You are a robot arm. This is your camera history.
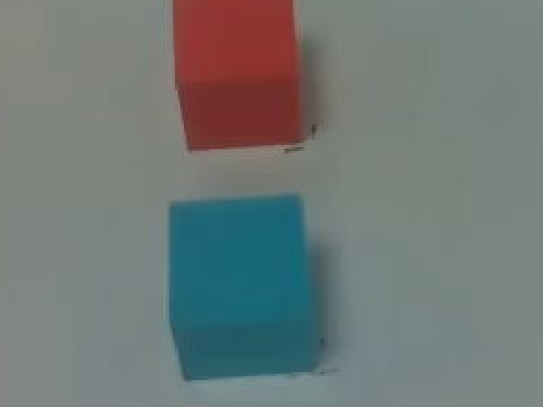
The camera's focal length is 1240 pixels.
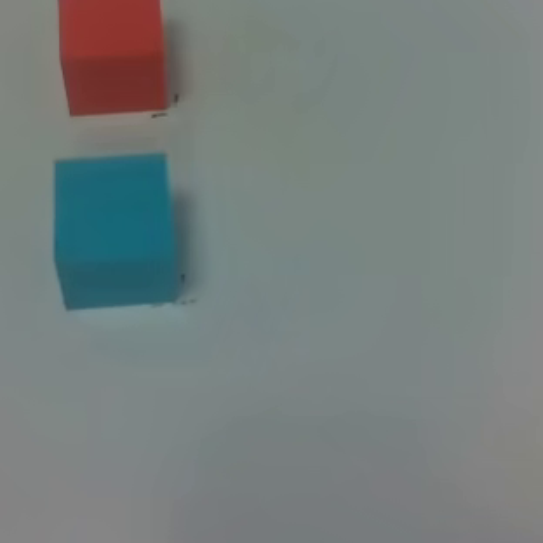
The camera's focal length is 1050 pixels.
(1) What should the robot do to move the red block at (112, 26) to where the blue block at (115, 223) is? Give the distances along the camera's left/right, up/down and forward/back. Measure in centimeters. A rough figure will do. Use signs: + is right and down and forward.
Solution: 0, 7, -5
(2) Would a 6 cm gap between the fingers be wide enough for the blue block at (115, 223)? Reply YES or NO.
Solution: YES
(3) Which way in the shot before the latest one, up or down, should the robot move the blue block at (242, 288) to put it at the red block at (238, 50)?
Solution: up
